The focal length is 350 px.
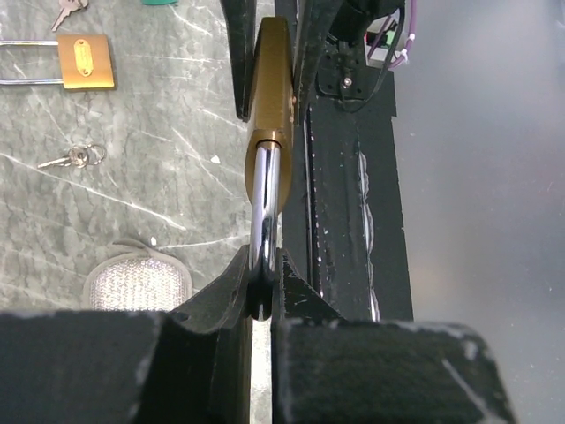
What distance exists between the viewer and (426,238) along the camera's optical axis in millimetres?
434

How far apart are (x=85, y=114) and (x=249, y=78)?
28.1 cm

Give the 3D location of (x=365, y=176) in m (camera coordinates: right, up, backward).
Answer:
(0.102, 0.046, -0.419)

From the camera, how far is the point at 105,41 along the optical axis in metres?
0.343

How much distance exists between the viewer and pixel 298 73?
0.129 metres

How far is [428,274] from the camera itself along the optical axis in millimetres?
426

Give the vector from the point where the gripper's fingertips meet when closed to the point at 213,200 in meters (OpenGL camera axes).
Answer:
(-0.066, 0.032, -0.215)

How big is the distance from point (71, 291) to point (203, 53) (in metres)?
0.283

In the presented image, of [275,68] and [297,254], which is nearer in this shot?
[275,68]

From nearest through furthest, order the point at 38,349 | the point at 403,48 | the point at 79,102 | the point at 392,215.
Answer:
the point at 38,349, the point at 79,102, the point at 392,215, the point at 403,48

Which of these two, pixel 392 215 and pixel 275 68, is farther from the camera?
pixel 392 215

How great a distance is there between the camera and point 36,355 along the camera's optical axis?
0.105ft

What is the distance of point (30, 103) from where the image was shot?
12.88 inches

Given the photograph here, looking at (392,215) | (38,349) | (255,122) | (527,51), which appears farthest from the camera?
(527,51)

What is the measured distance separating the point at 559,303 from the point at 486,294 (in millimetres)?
132

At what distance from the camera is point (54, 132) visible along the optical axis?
1.080ft

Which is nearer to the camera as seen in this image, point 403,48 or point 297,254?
point 297,254

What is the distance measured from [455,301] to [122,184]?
1.348 ft

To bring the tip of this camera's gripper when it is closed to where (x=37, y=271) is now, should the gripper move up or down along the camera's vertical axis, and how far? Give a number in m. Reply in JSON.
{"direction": "down", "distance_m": 0.034}

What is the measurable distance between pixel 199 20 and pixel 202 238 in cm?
25.0

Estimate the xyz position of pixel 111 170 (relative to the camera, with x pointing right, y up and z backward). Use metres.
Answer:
(-0.167, 0.044, -0.339)

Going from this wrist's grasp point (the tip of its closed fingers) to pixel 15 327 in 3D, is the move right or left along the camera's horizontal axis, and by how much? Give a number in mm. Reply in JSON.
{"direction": "left", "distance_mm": 20}

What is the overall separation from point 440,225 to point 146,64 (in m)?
0.400

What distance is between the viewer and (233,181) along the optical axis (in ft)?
1.229

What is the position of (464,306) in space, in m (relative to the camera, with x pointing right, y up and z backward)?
(0.233, -0.116, -0.435)

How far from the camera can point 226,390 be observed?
60 mm

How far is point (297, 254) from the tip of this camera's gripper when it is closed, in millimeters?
239
